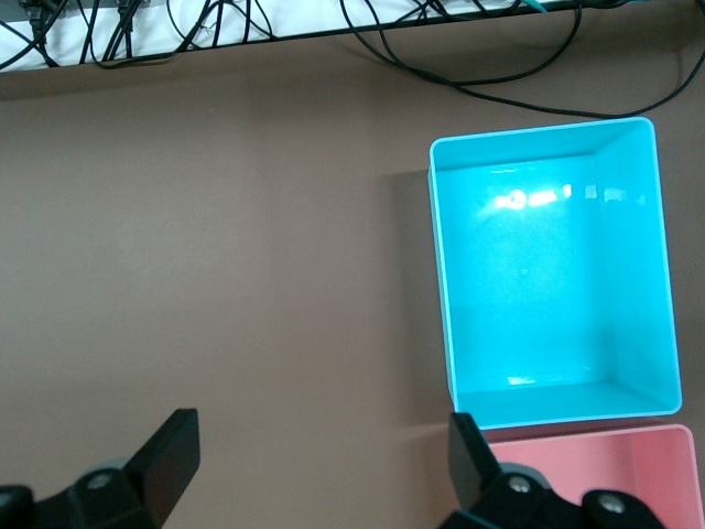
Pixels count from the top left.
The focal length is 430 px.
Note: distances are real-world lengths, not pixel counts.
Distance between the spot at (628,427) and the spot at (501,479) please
approx. 46.4 centimeters
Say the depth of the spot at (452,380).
approx. 48.3 centimeters
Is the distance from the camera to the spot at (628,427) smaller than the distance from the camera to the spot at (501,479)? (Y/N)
N
